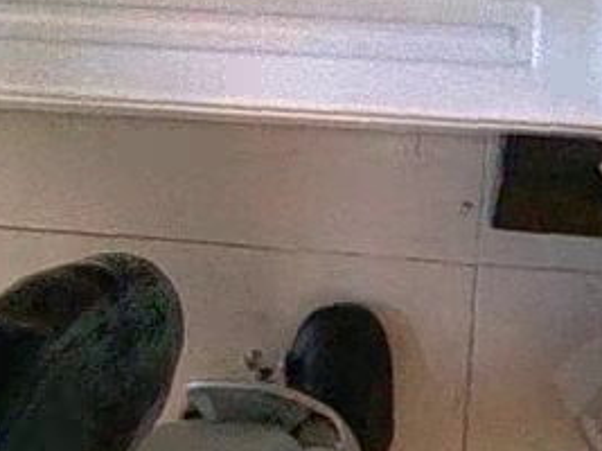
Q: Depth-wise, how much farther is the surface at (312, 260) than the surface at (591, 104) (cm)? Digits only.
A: 13.2
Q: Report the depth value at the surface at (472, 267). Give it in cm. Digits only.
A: 64.9
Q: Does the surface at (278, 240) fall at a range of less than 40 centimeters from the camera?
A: No.
